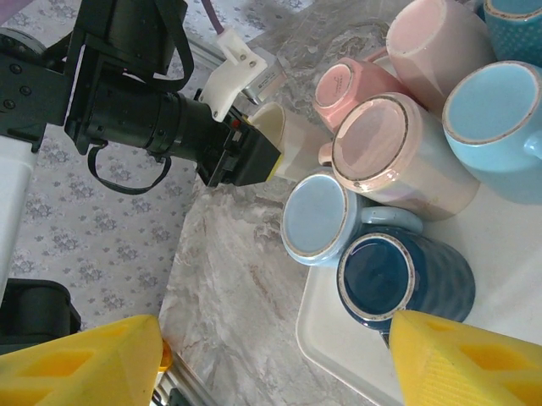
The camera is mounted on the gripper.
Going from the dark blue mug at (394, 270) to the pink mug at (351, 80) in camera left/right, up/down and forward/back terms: 22 mm to the left, 165 mm up and 48 mm forward.
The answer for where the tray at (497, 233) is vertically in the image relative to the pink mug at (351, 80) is down.
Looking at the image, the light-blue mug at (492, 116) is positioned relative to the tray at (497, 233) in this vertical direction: up.
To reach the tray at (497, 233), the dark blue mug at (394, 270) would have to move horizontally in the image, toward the right.
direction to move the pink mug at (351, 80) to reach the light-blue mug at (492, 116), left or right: right
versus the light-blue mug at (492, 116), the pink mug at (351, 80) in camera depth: farther
